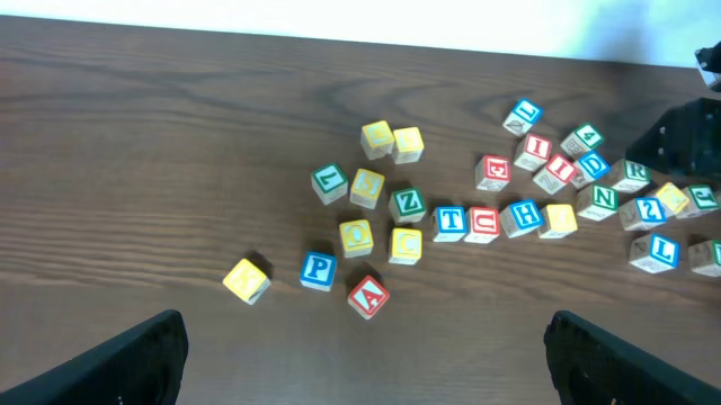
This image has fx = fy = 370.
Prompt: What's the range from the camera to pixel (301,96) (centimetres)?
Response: 47.1 centimetres

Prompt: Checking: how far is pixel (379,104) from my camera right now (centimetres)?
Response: 47.6 centimetres

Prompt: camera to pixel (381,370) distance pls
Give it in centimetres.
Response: 35.3 centimetres

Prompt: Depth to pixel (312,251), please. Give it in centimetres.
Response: 36.3 centimetres

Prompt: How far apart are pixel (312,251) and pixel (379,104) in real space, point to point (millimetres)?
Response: 221 millimetres

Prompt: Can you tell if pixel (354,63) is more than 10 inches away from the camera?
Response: yes

